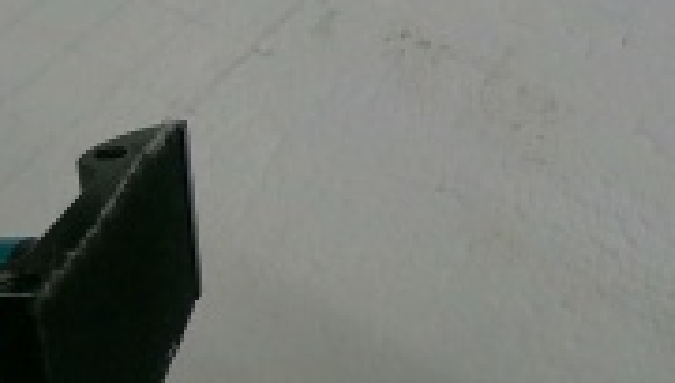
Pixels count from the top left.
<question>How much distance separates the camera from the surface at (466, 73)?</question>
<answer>I'd say 19.2 centimetres.</answer>
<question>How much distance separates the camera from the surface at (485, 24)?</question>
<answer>I'd say 20.2 centimetres.</answer>
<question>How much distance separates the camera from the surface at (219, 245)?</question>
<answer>I'd say 16.8 centimetres.</answer>
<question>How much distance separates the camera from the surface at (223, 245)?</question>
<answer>I'd say 16.8 centimetres.</answer>
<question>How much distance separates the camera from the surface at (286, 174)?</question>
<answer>I'd say 17.8 centimetres.</answer>
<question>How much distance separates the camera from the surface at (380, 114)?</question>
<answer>I'd say 18.6 centimetres.</answer>
